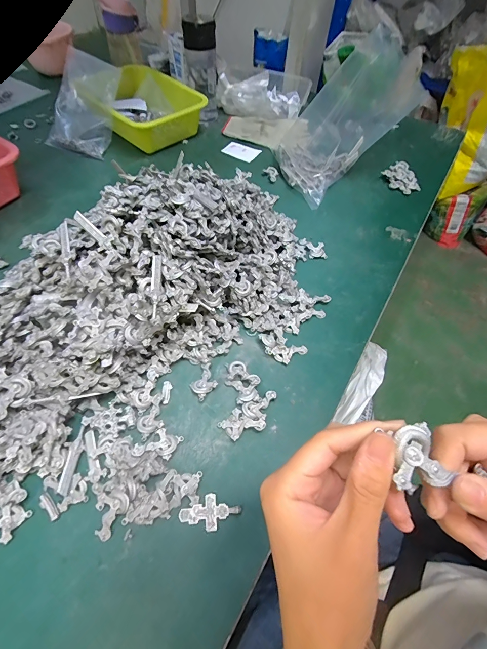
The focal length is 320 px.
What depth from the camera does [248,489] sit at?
1.067 feet

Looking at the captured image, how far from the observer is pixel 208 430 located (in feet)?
1.184

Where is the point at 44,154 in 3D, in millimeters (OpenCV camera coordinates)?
(-416, -356, 673)

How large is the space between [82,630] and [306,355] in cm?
33.8

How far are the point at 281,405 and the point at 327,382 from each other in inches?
2.65

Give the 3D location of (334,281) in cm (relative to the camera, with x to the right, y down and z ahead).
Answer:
(14.0, -6.6, 49.0)

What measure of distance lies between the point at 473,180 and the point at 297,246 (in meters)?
1.451

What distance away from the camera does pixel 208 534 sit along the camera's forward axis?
302mm

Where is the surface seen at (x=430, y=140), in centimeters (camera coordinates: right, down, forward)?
(43.4, -42.8, 74.7)

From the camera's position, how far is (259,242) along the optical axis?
49.8cm

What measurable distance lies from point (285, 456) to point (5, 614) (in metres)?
0.275

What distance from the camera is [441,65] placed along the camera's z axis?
59.61 inches

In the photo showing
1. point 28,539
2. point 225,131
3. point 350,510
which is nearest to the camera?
point 350,510

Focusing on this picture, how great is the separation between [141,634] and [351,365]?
1.100 feet

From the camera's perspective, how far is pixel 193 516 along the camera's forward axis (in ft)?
1.015

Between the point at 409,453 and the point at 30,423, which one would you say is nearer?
the point at 409,453

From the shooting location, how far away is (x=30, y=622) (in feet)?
0.869

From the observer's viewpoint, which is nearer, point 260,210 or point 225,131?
point 260,210

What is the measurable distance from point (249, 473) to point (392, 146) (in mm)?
790

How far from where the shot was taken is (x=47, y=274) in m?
0.367

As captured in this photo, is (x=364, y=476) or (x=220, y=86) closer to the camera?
(x=364, y=476)

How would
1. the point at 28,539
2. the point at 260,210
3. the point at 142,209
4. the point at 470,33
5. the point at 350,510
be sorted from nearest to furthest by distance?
1. the point at 350,510
2. the point at 28,539
3. the point at 142,209
4. the point at 260,210
5. the point at 470,33

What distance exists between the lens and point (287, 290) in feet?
1.494
